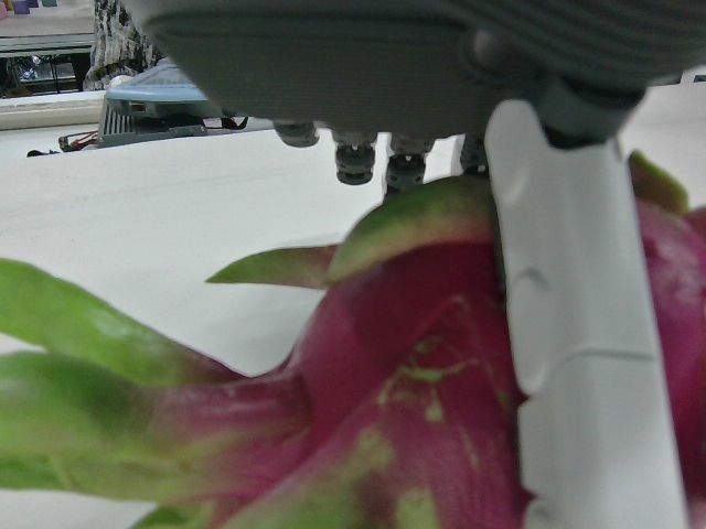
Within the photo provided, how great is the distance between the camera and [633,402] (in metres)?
0.06

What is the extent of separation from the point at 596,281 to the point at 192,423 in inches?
3.30

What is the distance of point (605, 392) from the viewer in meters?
0.07

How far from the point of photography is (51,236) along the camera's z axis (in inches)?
12.68

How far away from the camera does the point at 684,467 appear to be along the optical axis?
79mm

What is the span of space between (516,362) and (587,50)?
1.72 inches

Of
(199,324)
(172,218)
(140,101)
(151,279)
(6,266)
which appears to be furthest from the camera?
(140,101)

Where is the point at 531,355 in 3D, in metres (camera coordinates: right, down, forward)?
(0.025, 0.013, 0.073)

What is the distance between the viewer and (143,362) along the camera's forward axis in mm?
152

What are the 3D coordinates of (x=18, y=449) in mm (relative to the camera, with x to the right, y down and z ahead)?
(-70, 39, 105)

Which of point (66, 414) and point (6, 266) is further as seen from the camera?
point (6, 266)

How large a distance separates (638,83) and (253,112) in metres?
0.06

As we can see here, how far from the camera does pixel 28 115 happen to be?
0.82m

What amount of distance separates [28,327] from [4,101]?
101.5cm

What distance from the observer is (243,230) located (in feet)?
1.07

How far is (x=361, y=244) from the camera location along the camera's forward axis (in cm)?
11.5

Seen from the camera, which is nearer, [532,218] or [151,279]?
[532,218]
